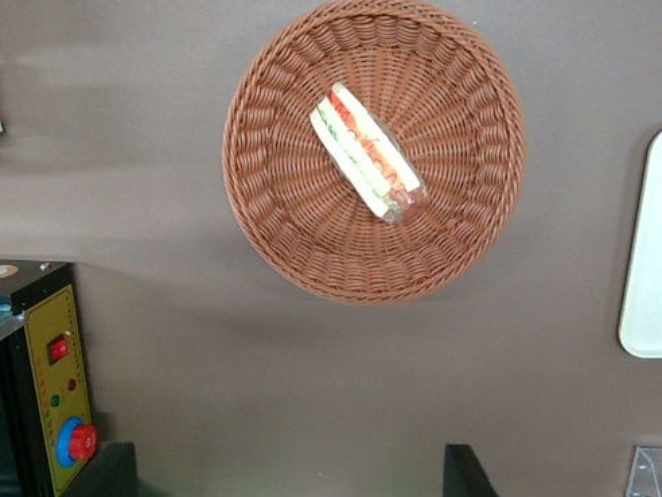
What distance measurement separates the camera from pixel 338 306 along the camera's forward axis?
614mm

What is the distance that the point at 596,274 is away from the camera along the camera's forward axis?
58.7cm

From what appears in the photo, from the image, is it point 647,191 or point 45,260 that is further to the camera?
point 45,260

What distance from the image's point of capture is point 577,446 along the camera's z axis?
641 millimetres

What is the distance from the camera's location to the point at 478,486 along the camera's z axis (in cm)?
11.7

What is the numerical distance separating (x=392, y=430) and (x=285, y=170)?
0.349m

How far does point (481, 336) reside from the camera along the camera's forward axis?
2.010 ft

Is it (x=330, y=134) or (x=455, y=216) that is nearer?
(x=330, y=134)

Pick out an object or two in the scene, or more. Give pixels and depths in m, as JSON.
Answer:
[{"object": "sandwich", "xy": [366, 152], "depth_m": 0.475}, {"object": "red button", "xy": [58, 348], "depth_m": 0.576}, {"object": "reddish-brown wicker basket", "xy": [264, 212], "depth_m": 0.559}]

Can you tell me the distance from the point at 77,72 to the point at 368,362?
457 millimetres

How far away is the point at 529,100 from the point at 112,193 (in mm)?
464

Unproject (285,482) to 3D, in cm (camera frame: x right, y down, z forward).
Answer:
(-6.1, 31.4, 67.8)

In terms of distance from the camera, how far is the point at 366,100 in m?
0.541

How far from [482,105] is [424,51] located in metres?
0.077

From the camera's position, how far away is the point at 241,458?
672 millimetres

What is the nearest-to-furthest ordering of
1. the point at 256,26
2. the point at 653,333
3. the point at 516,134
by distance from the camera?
the point at 516,134 < the point at 256,26 < the point at 653,333

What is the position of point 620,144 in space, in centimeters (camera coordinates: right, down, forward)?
(30.4, -10.8, 55.2)

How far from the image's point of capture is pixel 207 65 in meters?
0.557
